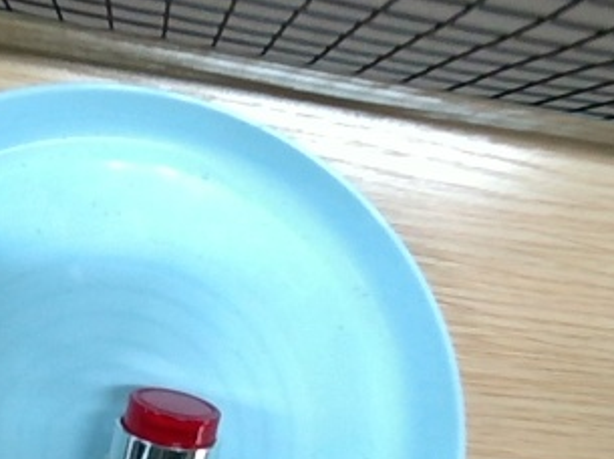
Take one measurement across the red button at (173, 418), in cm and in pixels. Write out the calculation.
Real span ≈ 2.2 cm
Edges: (125, 409), (216, 427)
Span in the image = √((216 - 125)² + (427 - 409)²) = 93 px
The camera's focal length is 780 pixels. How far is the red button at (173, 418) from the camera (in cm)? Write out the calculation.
Distance from the camera = focal length · real span / span in the image = 780 · 2.2 / 93 = 18.5 cm
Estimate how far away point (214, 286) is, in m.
0.204
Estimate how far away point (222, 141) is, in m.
0.189
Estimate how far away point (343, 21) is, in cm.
16.3
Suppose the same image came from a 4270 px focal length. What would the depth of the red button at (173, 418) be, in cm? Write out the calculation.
Distance from the camera = focal length · real span / span in the image = 4270 · 2.2 / 93 = 101.0 cm
